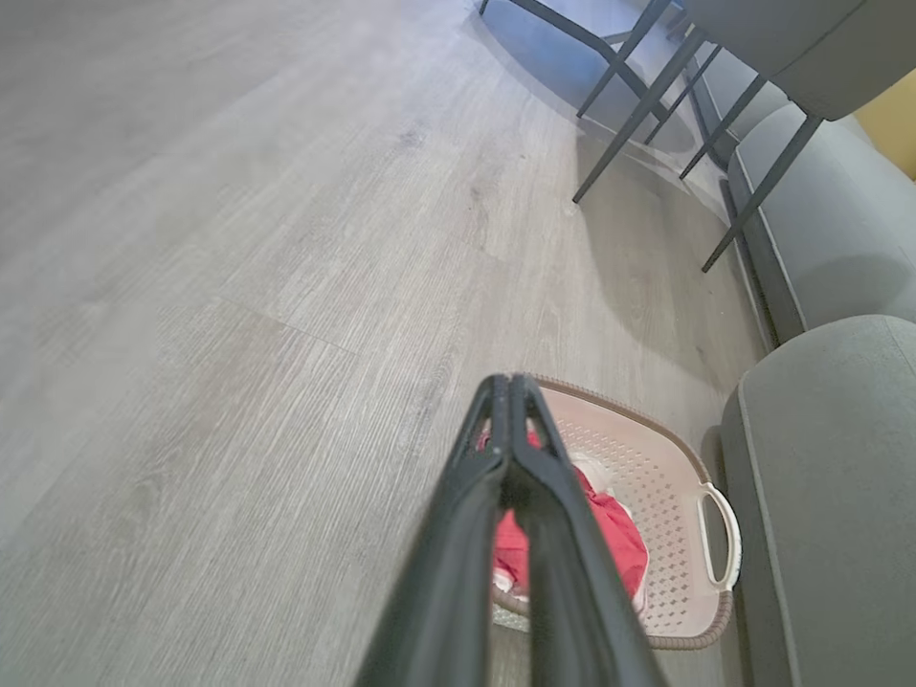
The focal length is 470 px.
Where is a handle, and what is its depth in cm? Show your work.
Location: (726, 582)
Endpoints: (712, 485), (729, 589)
Size in the image = √((729 − 712)² + (589 − 485)²) = 105 px
True size ≈ 10.4 cm
Distance = focal length × true size / size in the image = 470 × 10.4 / 105 = 46.6 cm
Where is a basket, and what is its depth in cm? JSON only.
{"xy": [653, 465], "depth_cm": 56.9}
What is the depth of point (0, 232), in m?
0.49
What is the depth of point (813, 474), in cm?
55.3
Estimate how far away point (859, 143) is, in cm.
136.0
